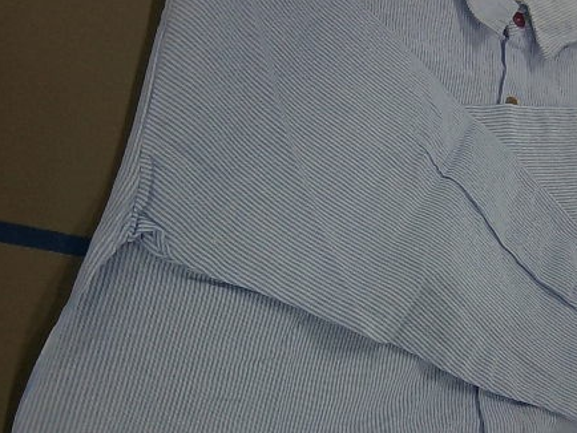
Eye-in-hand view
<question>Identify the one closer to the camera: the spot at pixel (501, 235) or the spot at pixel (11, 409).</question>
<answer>The spot at pixel (11, 409) is the nearer one.</answer>
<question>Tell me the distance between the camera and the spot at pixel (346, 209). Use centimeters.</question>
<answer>Its depth is about 37.4 centimetres.</answer>
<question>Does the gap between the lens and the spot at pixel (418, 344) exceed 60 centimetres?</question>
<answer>No.</answer>
